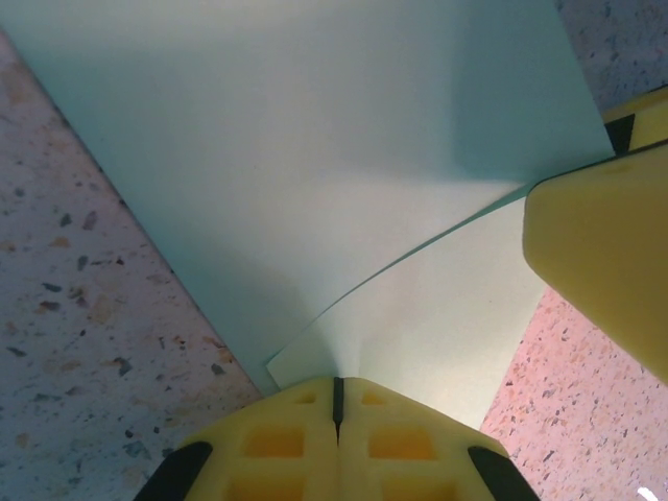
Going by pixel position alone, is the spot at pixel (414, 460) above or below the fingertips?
Below.

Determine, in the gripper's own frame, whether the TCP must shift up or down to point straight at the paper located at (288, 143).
Up.

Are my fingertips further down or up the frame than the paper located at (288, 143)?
Down.

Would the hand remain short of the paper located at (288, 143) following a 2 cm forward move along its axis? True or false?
False.

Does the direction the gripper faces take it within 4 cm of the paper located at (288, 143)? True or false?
False.

